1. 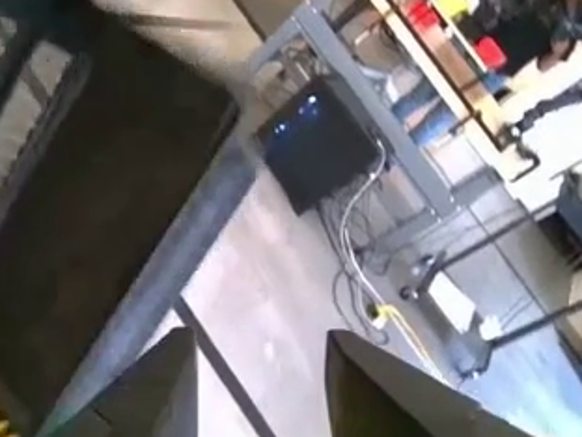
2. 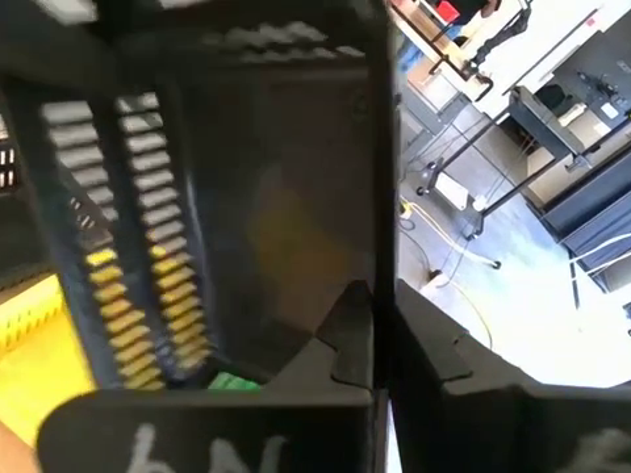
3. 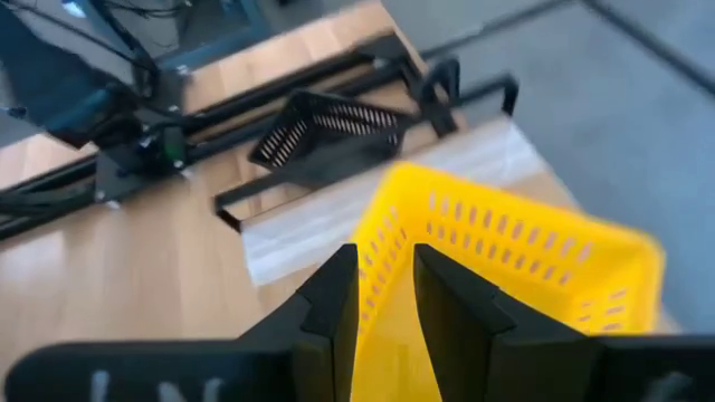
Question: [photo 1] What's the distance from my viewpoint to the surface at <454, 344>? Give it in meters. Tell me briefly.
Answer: Around 3.31 metres.

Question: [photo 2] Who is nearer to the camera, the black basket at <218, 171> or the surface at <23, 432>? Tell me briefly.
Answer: I'd say the black basket at <218, 171>.

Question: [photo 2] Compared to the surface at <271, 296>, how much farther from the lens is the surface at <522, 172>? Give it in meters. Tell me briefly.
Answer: The surface at <522, 172> sits 4.52 metres further back.

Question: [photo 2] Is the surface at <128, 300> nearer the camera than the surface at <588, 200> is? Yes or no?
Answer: Yes.

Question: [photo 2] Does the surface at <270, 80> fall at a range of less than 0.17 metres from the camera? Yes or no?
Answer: Yes.

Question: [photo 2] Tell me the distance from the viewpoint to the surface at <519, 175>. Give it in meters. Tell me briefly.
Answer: Close to 4.57 metres.

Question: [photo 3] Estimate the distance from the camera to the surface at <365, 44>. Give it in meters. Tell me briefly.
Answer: The surface at <365, 44> sits about 0.51 metres away.

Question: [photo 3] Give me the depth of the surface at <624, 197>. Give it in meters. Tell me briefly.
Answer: Depth: 1.13 metres.

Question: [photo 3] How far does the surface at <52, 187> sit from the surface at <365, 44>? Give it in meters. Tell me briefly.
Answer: Close to 0.49 metres.

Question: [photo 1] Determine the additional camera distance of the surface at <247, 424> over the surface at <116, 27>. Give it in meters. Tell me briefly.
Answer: Roughly 1.73 metres.

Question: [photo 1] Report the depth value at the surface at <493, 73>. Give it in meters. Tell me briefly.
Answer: Close to 2.81 metres.

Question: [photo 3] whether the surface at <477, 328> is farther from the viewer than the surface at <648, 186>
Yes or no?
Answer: No.

